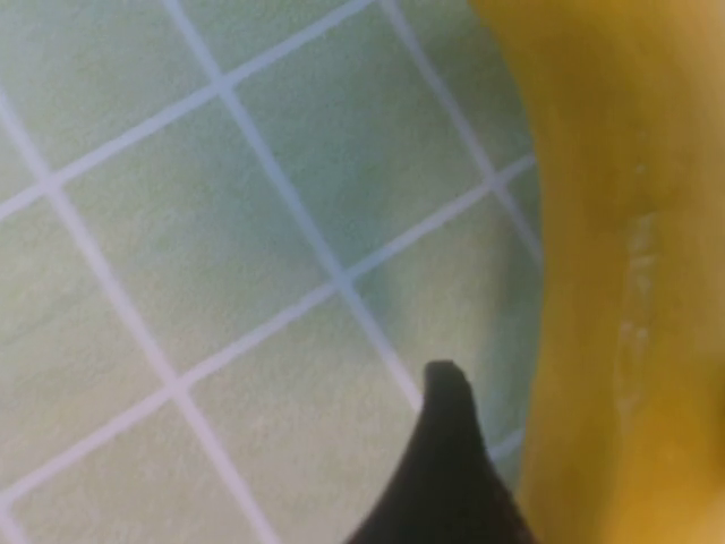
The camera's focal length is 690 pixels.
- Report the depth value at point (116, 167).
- Around 6.2 in
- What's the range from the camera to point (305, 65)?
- Around 6.4 in
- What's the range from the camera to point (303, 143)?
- Around 6.4 in
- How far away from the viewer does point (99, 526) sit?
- Around 5.9 in
